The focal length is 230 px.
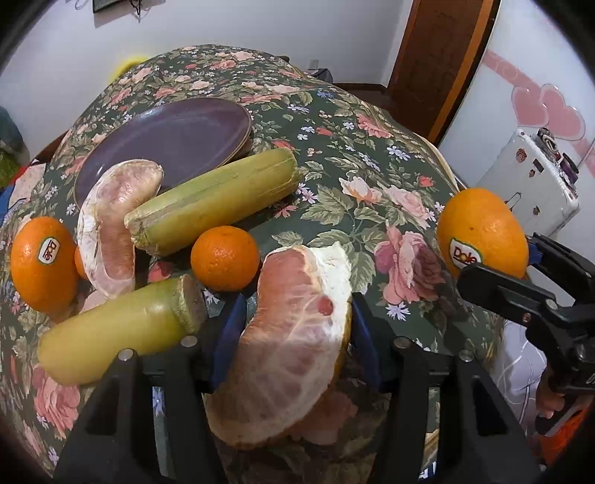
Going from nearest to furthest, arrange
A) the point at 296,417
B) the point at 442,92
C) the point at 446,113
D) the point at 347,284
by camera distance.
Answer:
the point at 296,417 < the point at 347,284 < the point at 446,113 < the point at 442,92

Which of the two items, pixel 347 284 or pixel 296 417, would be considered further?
pixel 347 284

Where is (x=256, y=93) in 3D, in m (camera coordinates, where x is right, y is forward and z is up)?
(-0.063, 0.289, 0.221)

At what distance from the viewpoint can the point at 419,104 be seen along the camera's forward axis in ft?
5.02

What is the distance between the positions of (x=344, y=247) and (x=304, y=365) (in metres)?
0.08

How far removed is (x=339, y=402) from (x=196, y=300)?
0.08m

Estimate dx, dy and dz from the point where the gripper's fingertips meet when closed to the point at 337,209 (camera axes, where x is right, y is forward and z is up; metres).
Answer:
(0.028, 0.027, 0.056)

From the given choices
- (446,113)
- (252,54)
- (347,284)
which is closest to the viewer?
(347,284)

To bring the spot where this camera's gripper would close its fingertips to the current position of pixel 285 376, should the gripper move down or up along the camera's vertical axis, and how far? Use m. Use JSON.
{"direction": "down", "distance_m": 0.019}

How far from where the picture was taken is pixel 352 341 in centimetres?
9.9

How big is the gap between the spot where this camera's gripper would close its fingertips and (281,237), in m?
0.04

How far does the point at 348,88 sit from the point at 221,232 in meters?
2.17

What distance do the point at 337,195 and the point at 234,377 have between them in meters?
0.14

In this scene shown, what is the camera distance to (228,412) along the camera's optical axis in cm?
6.9

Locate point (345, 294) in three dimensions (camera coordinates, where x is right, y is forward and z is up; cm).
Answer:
(2.3, 10.7, -2.6)

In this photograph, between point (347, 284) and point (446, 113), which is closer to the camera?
point (347, 284)

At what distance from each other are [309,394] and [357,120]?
304 mm

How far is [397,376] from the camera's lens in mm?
62

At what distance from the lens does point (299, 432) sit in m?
0.08

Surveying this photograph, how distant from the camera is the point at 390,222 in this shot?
16.1cm

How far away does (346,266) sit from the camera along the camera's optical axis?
120 millimetres

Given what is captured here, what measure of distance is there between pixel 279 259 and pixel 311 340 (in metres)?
0.05

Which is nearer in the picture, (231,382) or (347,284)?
(231,382)

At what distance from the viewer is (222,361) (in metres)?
0.07

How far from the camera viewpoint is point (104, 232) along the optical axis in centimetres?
9.7

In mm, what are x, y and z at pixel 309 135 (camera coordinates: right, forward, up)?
(11, 215, 106)

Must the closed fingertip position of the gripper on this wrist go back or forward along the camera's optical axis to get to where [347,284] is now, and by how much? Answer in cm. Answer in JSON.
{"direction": "back", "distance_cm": 1.9}
